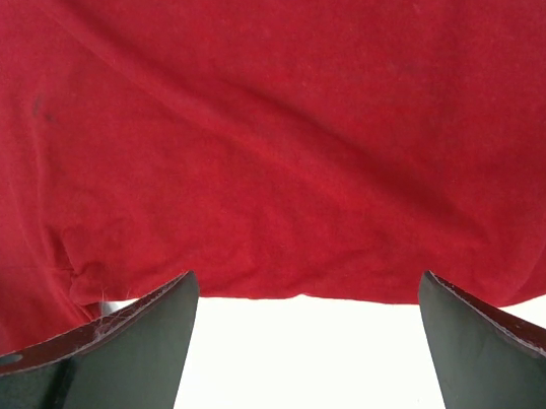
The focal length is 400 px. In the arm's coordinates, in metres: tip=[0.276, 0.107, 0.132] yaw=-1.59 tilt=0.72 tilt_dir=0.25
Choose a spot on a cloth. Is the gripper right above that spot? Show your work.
Cloth: at (283, 141)
Where the gripper would land: (347, 230)
Gap right in the picture ≈ -0.042 m
Gap up in the picture ≈ 0.057 m
Picture right, in the arm's axes = (cos(yaw), sin(yaw)) = (cos(-1.59), sin(-1.59)) = (-0.019, -1.000)
Picture up, in the arm's axes = (-sin(yaw), cos(yaw)) = (1.000, -0.019)
Move = gap right × picture right + gap up × picture up = -0.042 × (-0.019, -1.000) + 0.057 × (1.000, -0.019) = (0.058, 0.041) m
Target = tip + move = (0.276, 0.107) + (0.058, 0.041) = (0.334, 0.148) m
Length of the move = √(0.058² + 0.041²) = 0.071 m
Lined up (within 0.02 m)? 0.071 ≥ 0.02, so no
